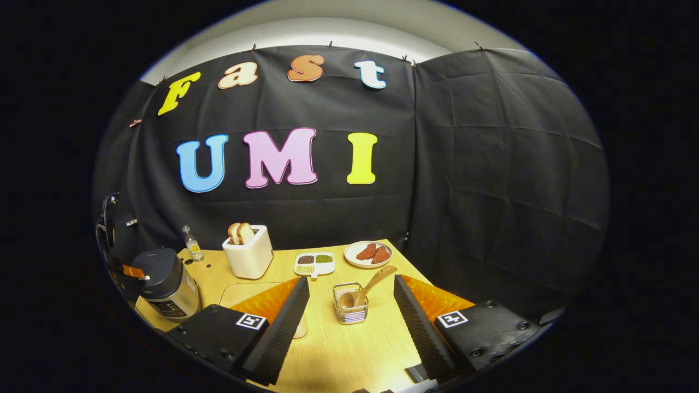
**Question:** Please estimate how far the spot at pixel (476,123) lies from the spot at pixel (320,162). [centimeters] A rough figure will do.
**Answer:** about 86 cm

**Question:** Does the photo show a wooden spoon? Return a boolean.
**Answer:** true

